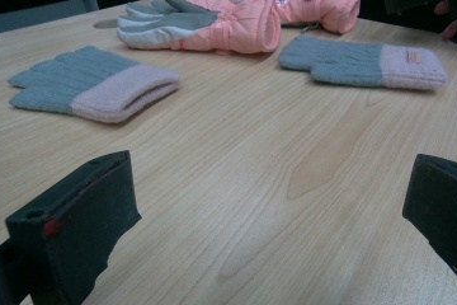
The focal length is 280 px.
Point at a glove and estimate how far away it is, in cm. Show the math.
Location: (362, 65)
Edge pixels: (279, 55), (446, 73)
Apparent size = √((446 - 279)² + (73 - 55)²) = 168 px
Actual size ≈ 15.4 cm
Depth = focal length × actual size / apparent size = 280 × 15.4 / 168 = 25.7 cm
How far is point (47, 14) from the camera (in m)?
1.253
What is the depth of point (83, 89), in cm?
23.9
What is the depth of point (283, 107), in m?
0.234
